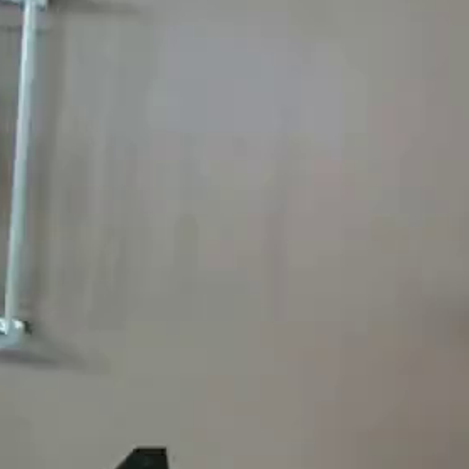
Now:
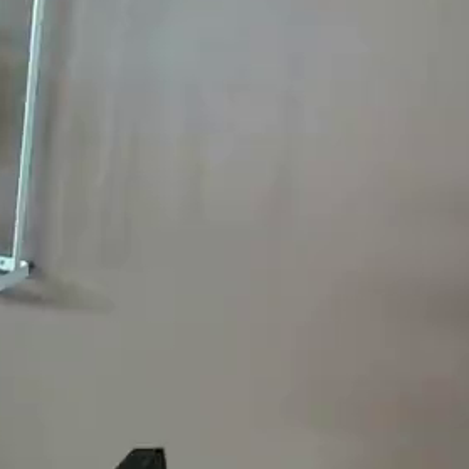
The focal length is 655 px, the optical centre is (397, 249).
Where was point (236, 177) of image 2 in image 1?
[227, 229]
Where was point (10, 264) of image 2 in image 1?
[5, 325]
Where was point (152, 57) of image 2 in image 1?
[140, 113]
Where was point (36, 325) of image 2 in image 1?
[32, 385]
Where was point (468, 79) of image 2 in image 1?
[459, 121]
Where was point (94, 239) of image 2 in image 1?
[88, 297]
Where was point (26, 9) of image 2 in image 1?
[16, 71]
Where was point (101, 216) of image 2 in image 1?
[94, 273]
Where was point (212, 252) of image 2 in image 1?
[206, 307]
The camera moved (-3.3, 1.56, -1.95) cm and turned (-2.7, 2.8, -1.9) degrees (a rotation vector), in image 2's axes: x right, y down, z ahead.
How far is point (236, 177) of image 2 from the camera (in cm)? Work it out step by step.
Match in image 1: (227, 229)
Lens distortion: small
Corrected for the turn = (227, 229) rotated by (2.7, -2.8, 1.9) degrees = (193, 191)
Disparity in x = 193 - 236 = -43 px
Pixels from centre = 193 - 397 = -204 px
Depth = (focal length × move right - pixels from centre × move ahead) / disparity = (655 × (-3.3) - (-204) × (-1.95)) / (-43) = (-2161.5 - 397.8) / (-43) = -2559.3 / (-43) = 59.5 cm
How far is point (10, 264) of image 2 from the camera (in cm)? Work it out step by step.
Match in image 1: (5, 325)
Lens distortion: too large to triangulate
Depth by eye ≈ 60.6 cm
